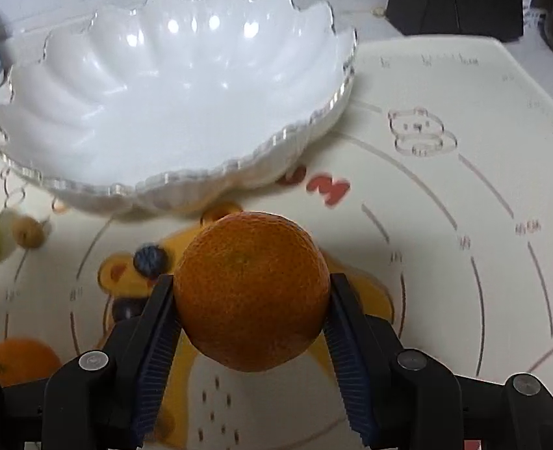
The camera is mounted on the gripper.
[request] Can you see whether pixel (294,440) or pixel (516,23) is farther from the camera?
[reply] pixel (516,23)
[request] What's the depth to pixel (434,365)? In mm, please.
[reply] 75 mm
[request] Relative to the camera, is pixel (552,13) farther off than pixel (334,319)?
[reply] yes
